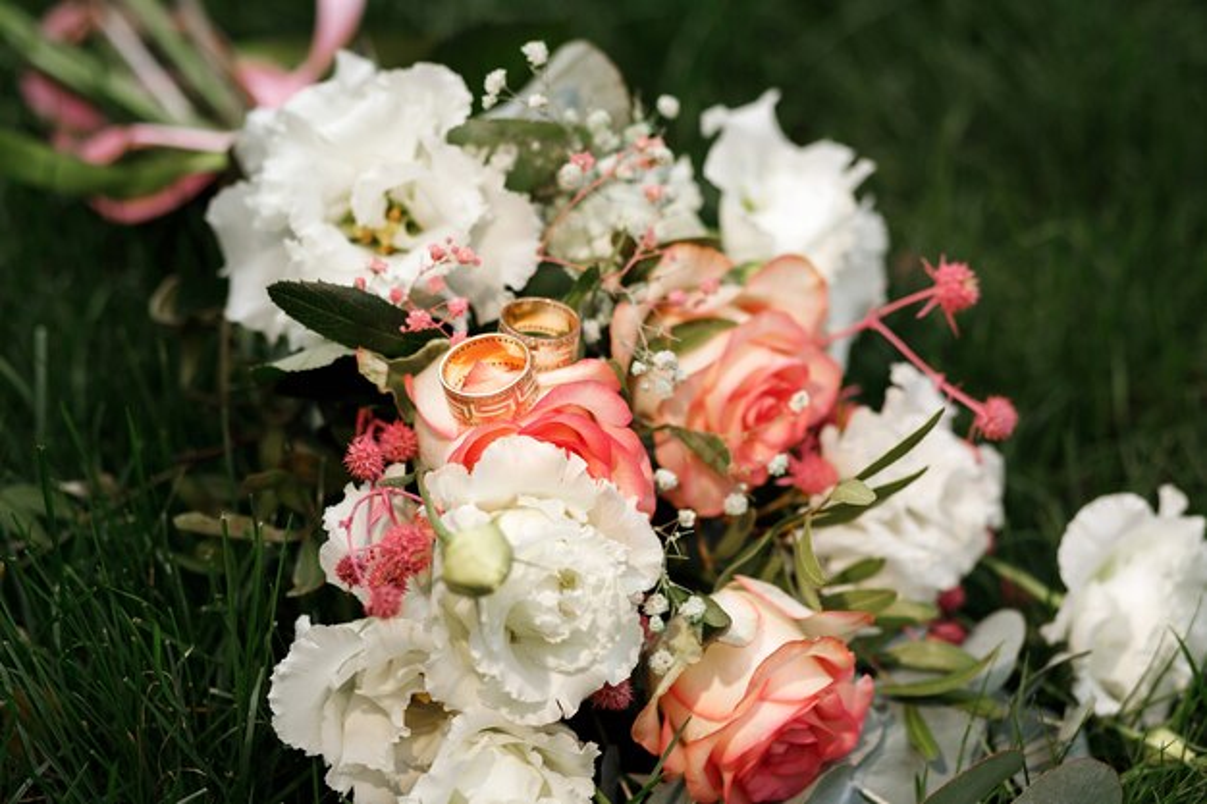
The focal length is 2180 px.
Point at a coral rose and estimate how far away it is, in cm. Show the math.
Pixel: (550, 421)
Edge pixels: (417, 411), (641, 440)
Span in the image = √((641 − 417)² + (440 − 411)²) = 226 px
Actual span ≈ 4.8 cm
Distance from the camera = focal length × actual span / span in the image = 2180 × 4.8 / 226 = 46.3 cm
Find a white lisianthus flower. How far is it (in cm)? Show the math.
Pixel: (365, 195)
Edge pixels: (207, 214), (519, 195)
Span in the image = √((519 − 207)² + (214 − 195)²) = 313 px
Actual span ≈ 7.5 cm
Distance from the camera = focal length × actual span / span in the image = 2180 × 7.5 / 313 = 52.2 cm
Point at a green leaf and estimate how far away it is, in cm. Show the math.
Pixel: (349, 317)
Edge pixels: (268, 288), (427, 342)
Span in the image = √((427 − 268)² + (342 − 288)²) = 168 px
Actual span ≈ 3.7 cm
Distance from the camera = focal length × actual span / span in the image = 2180 × 3.7 / 168 = 48.0 cm
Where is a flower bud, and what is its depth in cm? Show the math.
Pixel: (477, 560)
Edge pixels: (454, 590), (500, 531)
Span in the image = √((500 − 454)² + (590 − 531)²) = 75 px
Actual span ≈ 1.5 cm
Distance from the camera = focal length × actual span / span in the image = 2180 × 1.5 / 75 = 43.6 cm
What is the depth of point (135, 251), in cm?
69.2
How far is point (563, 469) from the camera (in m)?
0.45
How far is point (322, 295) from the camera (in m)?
0.49
